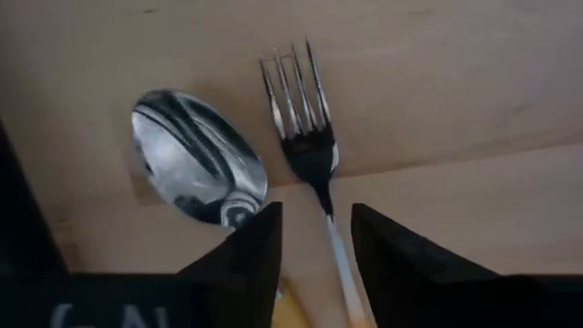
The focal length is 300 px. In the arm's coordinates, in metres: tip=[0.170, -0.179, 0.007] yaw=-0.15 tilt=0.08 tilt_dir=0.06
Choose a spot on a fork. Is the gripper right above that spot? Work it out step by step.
Fork: pixel (301, 137)
Where the gripper would land: (314, 199)
Gap right in the picture ≈ -0.006 m
Gap up in the picture ≈ 0.026 m
Picture right, in the arm's axes = (cos(yaw), sin(yaw)) = (cos(-0.15), sin(-0.15)) = (0.989, -0.149)
Picture up, in the arm's axes = (-sin(yaw), cos(yaw)) = (0.149, 0.989)
Move = gap right × picture right + gap up × picture up = -0.006 × (0.989, -0.149) + 0.026 × (0.149, 0.989) = (-0.002, 0.027) m
Target = tip + move = (0.170, -0.179) + (-0.002, 0.027) = (0.168, -0.152) m
Length of the move = √((-0.002)² + 0.027²) = 0.027 m
Lined up (within 0.02 m)? 0.027 ≥ 0.02, so no
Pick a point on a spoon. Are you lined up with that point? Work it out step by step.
Spoon: pixel (197, 169)
Where the gripper would land: (314, 199)
Gap right in the picture ≈ -0.046 m
Gap up in the picture ≈ 0.017 m
Picture right, in the arm's axes = (cos(yaw), sin(yaw)) = (cos(-0.15), sin(-0.15)) = (0.989, -0.149)
Picture up, in the arm's axes = (-sin(yaw), cos(yaw)) = (0.149, 0.989)
Move = gap right × picture right + gap up × picture up = -0.046 × (0.989, -0.149) + 0.017 × (0.149, 0.989) = (-0.043, 0.024) m
Target = tip + move = (0.170, -0.179) + (-0.043, 0.024) = (0.127, -0.155) m
Length of the move = √((-0.043)² + 0.024²) = 0.049 m
Lined up (within 0.02 m)? 0.049 ≥ 0.02, so no
